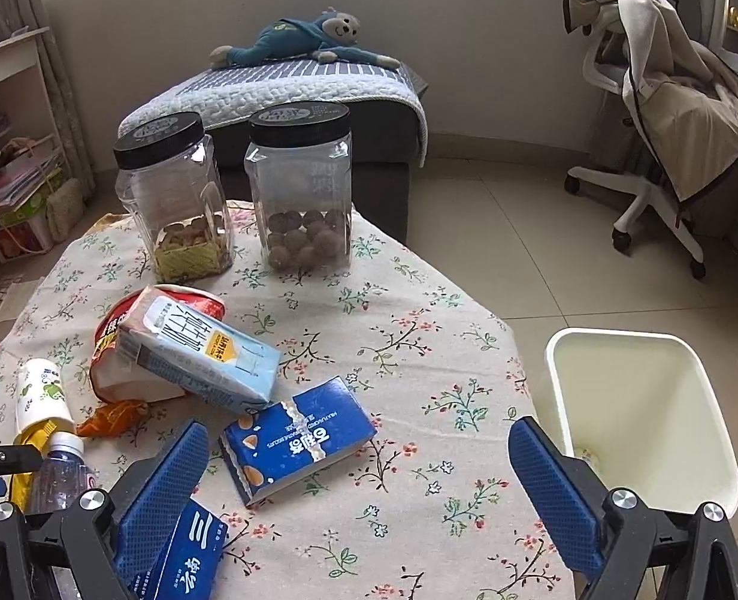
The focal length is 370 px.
* **estimated 3D distance, the spot at pixel <329, 232> to the spot at pixel <245, 500>:** 24.7 cm
* **the spot at pixel <420, 182> minus the spot at pixel <392, 410> depth:** 80.9 cm
* **measured depth of the spot at pixel <329, 232>:** 35.3 cm
